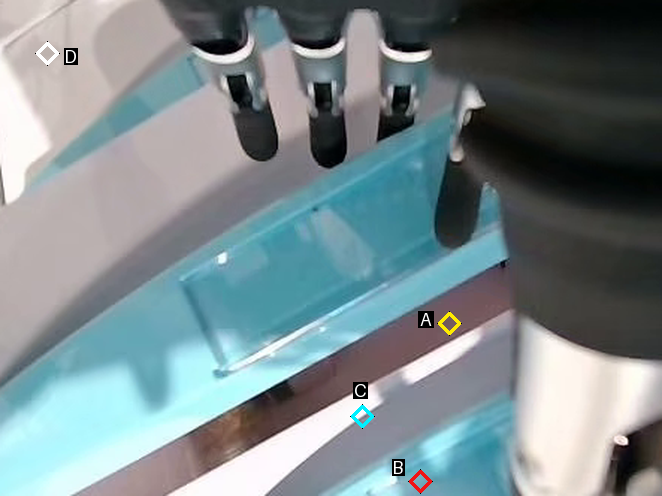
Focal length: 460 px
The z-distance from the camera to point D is 34.6 cm.
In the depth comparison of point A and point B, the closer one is point B.
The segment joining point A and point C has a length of 4.3 cm.
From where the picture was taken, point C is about 14.4 cm away.
